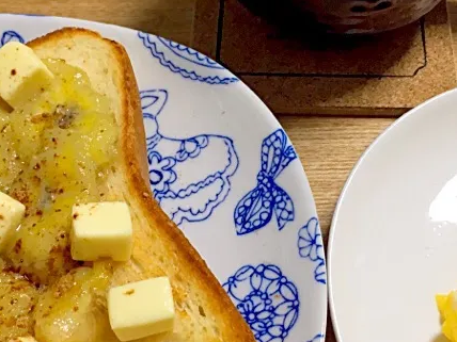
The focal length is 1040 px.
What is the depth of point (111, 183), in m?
0.332
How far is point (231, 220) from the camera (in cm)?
33.7
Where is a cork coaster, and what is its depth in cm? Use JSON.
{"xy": [322, 62], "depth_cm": 38.1}
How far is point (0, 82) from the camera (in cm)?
33.2
